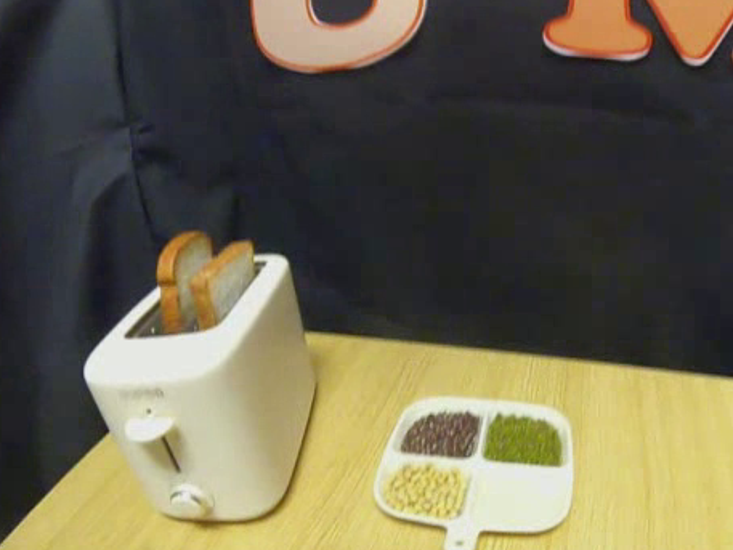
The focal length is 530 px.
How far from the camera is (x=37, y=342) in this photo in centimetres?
69.8

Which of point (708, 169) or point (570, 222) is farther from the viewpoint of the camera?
point (570, 222)

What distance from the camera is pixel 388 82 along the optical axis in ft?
2.083

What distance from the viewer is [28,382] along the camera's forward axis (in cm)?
68.7

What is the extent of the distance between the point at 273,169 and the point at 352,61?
0.217 metres

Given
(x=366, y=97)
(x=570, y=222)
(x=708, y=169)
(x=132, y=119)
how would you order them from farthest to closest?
(x=132, y=119), (x=366, y=97), (x=570, y=222), (x=708, y=169)

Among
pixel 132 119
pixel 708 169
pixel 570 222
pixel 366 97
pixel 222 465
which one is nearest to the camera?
pixel 222 465

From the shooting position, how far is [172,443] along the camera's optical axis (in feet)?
1.080

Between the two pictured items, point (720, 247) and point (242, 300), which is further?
point (720, 247)

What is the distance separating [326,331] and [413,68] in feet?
1.557

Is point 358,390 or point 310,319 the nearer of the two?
point 358,390

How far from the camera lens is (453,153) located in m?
0.635

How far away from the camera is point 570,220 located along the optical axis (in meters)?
0.598

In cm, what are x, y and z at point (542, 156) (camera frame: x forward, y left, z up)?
(58.6, -19.7, 16.9)

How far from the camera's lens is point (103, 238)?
0.759m

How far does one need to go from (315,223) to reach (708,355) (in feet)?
1.901

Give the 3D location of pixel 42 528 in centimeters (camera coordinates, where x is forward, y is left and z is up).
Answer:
(38.1, 32.9, -24.4)

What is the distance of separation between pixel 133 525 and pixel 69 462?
48.5 cm

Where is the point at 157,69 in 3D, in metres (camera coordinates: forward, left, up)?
(0.739, 0.339, 0.395)

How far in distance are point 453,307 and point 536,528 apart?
1.411ft

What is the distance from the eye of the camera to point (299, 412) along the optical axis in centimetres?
46.3

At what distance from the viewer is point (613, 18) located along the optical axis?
1.573 feet

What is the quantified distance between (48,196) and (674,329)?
89.6 centimetres
